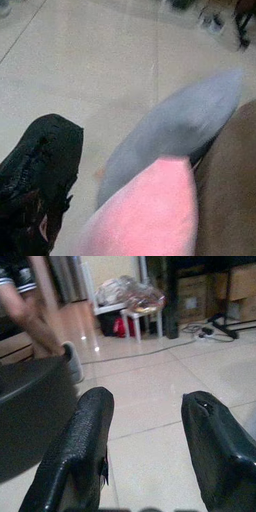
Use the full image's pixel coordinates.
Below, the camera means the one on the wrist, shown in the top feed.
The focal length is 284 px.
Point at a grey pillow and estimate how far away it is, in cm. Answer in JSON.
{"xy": [174, 124], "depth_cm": 47.7}
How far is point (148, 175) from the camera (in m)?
0.410
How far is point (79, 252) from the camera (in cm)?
40.9
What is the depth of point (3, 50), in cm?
106.9
